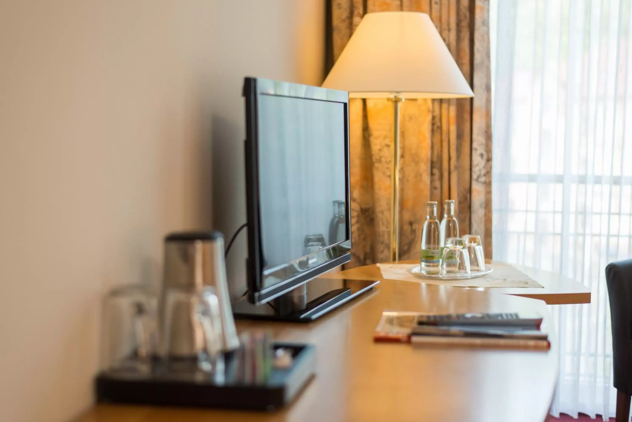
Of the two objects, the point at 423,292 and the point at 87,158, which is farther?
the point at 423,292

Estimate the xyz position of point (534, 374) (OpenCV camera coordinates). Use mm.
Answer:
(361, 271, 1116)

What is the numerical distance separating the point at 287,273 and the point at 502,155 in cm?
186

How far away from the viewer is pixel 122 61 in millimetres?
1082

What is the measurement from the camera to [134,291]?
0.97 m

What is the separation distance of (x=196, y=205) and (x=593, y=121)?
2.15 m

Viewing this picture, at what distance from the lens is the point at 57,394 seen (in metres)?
0.91

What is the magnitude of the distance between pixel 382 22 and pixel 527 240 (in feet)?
4.20

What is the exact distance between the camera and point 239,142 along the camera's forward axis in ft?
5.63

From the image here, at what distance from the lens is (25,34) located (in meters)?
0.83

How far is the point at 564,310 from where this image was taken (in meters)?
3.04

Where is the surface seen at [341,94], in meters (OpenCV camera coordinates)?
(0.07, -0.33, 1.92)

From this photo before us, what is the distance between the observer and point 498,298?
1736 mm

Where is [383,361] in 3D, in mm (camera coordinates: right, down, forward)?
(119, 266, 1197)

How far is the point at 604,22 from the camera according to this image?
2881 millimetres

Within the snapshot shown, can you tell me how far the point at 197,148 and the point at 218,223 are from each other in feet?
0.70

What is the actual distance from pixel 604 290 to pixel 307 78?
5.41 feet

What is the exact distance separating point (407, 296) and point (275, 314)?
0.45 m

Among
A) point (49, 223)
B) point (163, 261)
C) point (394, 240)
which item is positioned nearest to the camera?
point (49, 223)

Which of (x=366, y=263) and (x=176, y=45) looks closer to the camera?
(x=176, y=45)

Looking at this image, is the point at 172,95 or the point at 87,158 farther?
the point at 172,95

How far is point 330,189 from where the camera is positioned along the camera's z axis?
71.2 inches

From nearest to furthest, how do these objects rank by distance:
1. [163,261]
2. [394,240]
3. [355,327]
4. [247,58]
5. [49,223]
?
[49,223] → [163,261] → [355,327] → [247,58] → [394,240]
